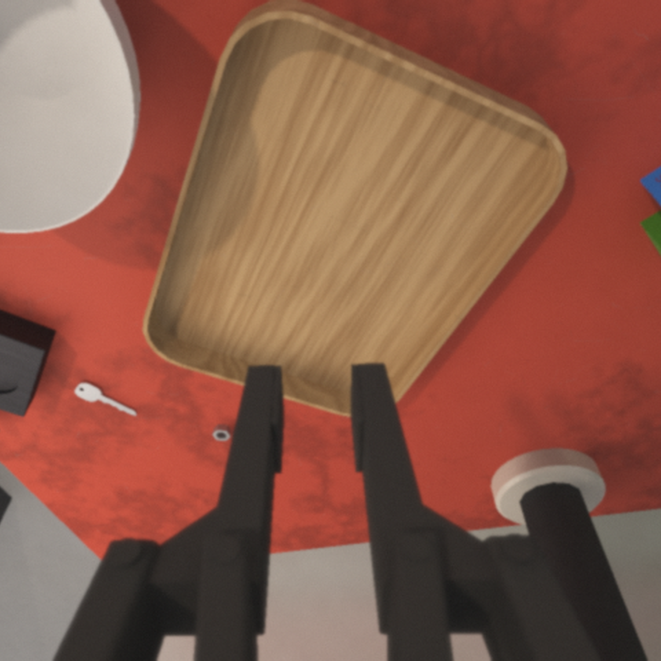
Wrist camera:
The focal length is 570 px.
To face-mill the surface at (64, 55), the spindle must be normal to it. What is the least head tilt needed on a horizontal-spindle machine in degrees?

90 deg

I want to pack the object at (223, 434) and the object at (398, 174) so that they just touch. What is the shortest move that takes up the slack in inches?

3.0in

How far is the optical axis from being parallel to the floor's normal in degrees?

40 deg

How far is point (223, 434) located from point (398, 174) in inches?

10.3in

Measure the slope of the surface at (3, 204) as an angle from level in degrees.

76 deg

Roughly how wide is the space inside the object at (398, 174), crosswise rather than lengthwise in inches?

7.0in

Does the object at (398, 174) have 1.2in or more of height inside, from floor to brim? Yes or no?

no

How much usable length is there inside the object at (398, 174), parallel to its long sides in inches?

8.9in

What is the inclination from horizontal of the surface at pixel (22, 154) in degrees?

52 deg

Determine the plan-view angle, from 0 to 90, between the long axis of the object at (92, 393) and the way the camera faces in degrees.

49 deg

